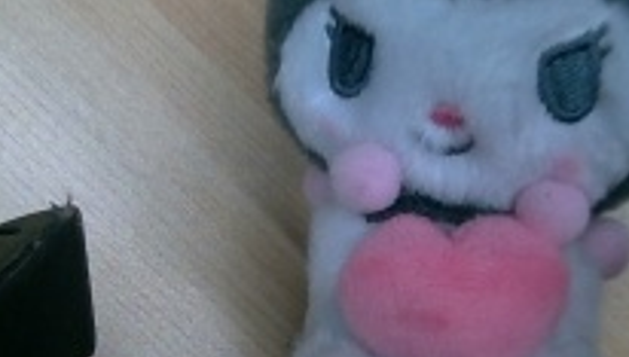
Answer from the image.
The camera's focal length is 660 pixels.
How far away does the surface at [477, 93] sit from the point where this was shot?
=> Looks like 0.090m.
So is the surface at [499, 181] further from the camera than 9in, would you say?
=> No.
